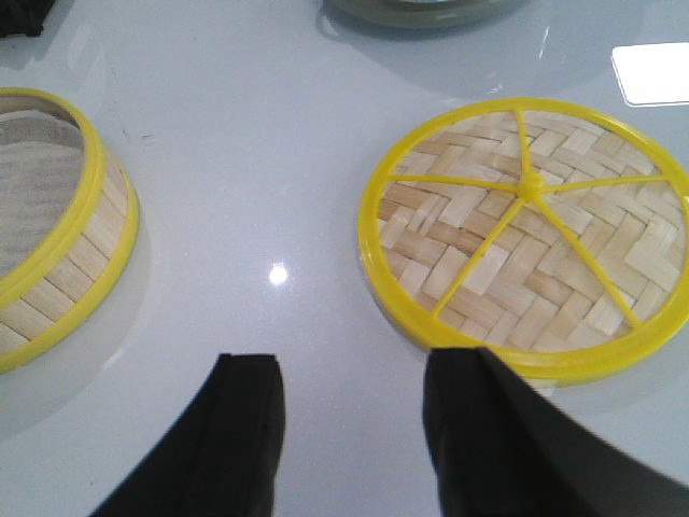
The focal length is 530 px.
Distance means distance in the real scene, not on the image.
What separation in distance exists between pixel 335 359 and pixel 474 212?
12.7 centimetres

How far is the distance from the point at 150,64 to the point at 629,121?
43.1 centimetres

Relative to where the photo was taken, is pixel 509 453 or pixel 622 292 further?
pixel 622 292

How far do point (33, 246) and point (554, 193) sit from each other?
35.1 centimetres

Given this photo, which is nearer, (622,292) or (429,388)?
(429,388)

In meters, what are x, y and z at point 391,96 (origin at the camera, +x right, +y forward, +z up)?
(0.043, 0.458, 0.129)

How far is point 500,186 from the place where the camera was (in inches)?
13.43

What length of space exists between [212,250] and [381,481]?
19.8 cm

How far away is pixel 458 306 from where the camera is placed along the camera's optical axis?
31.5 centimetres

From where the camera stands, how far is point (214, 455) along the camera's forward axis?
0.258 feet

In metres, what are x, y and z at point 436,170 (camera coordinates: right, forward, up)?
(0.066, 0.369, 0.052)

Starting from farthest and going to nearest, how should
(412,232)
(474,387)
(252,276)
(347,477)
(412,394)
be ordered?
(252,276) > (412,232) > (412,394) > (347,477) > (474,387)

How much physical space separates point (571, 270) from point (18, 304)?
0.329 meters

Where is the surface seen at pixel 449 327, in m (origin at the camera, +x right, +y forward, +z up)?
(0.064, 0.311, -0.048)

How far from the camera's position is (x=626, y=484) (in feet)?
0.219

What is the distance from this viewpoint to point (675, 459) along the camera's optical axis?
0.279 m

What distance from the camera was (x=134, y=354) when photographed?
0.351m

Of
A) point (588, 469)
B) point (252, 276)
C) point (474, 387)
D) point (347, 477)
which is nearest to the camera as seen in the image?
point (588, 469)

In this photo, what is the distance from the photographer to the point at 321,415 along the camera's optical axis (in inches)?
12.36

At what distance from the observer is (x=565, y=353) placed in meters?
0.296

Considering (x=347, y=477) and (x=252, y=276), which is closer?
(x=347, y=477)

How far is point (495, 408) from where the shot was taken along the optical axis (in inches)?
3.52

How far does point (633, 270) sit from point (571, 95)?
0.183 meters
